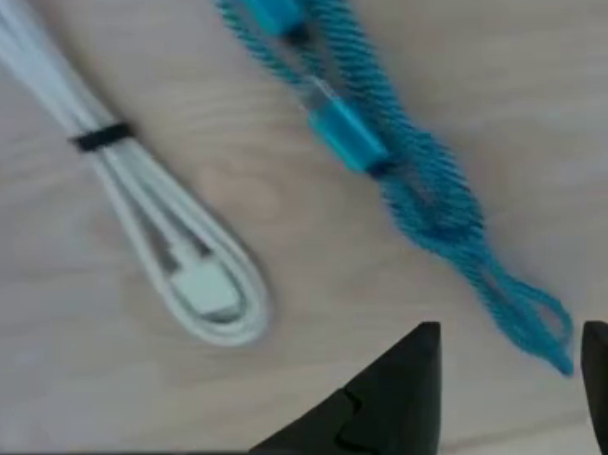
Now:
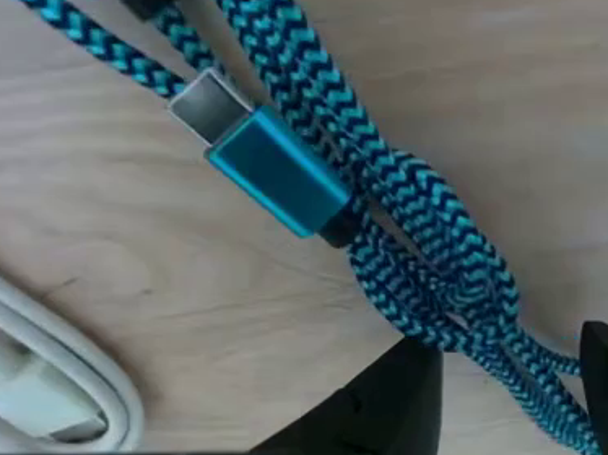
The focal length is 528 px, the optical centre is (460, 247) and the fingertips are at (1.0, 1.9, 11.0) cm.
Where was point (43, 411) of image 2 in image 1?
[209, 294]
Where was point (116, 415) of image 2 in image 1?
[251, 302]
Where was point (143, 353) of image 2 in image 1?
[272, 260]
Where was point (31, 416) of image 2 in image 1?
[200, 297]
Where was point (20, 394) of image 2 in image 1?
[200, 278]
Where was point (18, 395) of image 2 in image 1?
[199, 280]
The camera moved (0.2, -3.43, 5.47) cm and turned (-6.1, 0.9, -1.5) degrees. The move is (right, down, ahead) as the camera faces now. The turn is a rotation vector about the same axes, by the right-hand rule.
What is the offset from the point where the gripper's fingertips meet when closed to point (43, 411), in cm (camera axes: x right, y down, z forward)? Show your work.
In image 1: (209, 294)
Lens distortion: small
Without the rotation = (209, 294) rotated by (6.1, -0.9, 1.5) degrees = (199, 231)
Shift in y = 231 − 411 = -180 px
Pixels from centre = 231 − 247 = -16 px
Depth = (focal length × move down − pixels from centre × move ahead) / shift = (528 × (-3.43) − (-16) × 5.47) / (-180) = (-1811.04 − (-87.52)) / (-180) = -1723.52 / (-180) = 9.6 cm
Right of the camera ≈ -7.7 cm
Down from the camera ≈ 3.0 cm
Offset = (right, down, depth) − fingertips = (-7.7, 3.0, 9.6) − (1.0, 1.9, 11.0) = (-8.7, 1.1, -1.4) cm
Would closing now pinch that exact spot? no
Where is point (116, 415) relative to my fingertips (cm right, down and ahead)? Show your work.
In image 1: (251, 302)
Lens distortion: small
Without the rotation = (251, 302) rotated by (6.1, -0.9, 1.5) degrees = (242, 240)
Shift in y = 240 − 415 = -175 px
Pixels from centre = 240 − 247 = -7 px
Depth = (focal length × move down − pixels from centre × move ahead) / shift = (528 × (-3.43) − (-7) × 5.47) / (-175) = (-1811.04 − (-38.29)) / (-175) = -1772.75 / (-175) = 10.1 cm
Right of the camera = (x − centre x) × depth / focal length = (116 − 460) × 10.1 / 528 = -6.6 cm
Down from the camera = (y − centre y) × depth / focal length = (415 − 247) × 10.1 / 528 = 3.2 cm
Offset = (right, down, depth) − fingertips = (-6.6, 3.2, 10.1) − (1.0, 1.9, 11.0) = (-7.6, 1.3, -0.9) cm
Would closing now pinch that exact spot? no
